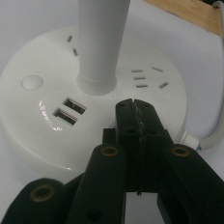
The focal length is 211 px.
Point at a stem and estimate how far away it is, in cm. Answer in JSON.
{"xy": [102, 40], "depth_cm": 8.9}
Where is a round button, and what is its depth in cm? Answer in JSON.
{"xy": [31, 82], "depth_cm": 12.5}
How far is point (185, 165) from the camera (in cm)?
6.5
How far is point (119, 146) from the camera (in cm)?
7.5
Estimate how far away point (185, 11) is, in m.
0.287
